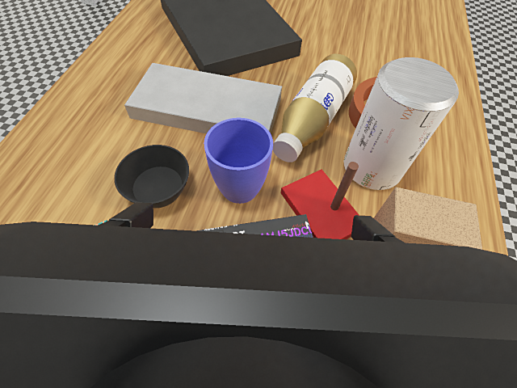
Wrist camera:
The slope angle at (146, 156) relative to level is 68 deg.
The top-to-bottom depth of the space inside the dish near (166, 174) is 2.4 cm.
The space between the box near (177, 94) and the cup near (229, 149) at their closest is 3.8 cm.
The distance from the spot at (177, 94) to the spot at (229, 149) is 11.8 cm.
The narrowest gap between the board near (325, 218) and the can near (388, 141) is 2.5 cm.
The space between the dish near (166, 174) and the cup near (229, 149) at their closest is 2.3 cm.
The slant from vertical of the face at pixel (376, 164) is 0 deg.
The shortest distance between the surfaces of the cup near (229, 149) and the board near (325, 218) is 2.0 cm.
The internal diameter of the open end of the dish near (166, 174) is 7.0 cm.
